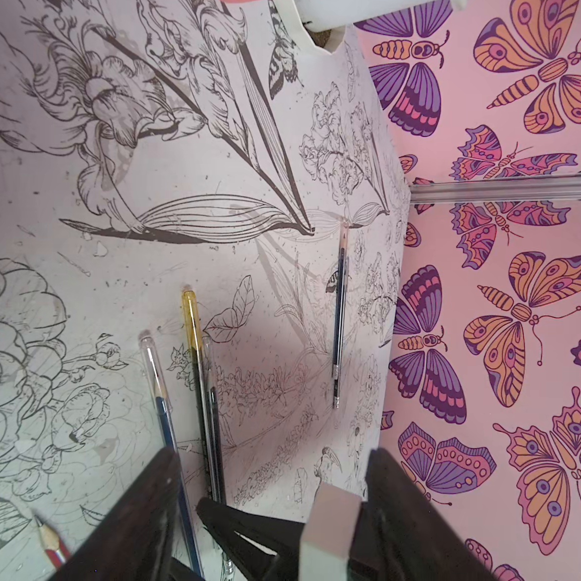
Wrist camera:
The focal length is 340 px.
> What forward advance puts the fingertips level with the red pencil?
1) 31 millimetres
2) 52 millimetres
1
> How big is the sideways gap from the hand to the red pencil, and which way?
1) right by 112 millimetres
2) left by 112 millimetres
2
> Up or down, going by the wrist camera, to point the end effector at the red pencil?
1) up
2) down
2
